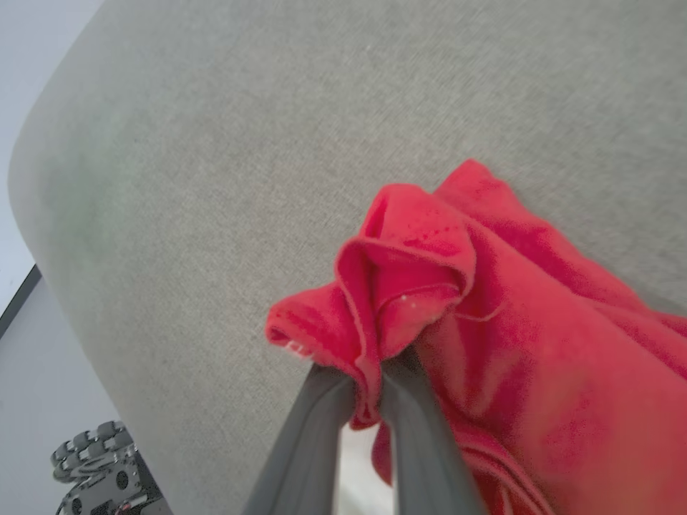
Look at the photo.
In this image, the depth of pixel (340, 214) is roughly 7 in.
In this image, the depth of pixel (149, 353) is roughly 9 in.
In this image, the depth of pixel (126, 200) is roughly 10 in.
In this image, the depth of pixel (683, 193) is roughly 5 in.
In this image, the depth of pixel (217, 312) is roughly 8 in.
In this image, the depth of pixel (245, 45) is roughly 10 in.
